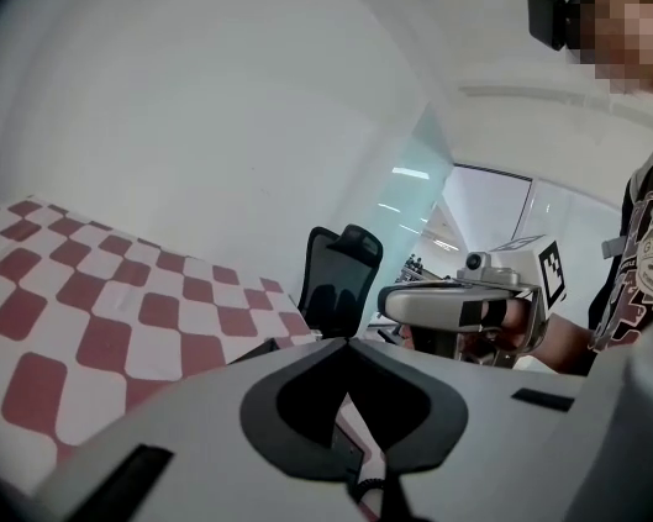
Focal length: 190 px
range to the black office chair = 40.7 inches
3D distance between the spot at (331, 262) and the spot at (505, 207) = 84.6 inches
the spot at (173, 242) camera range = 34.2 inches
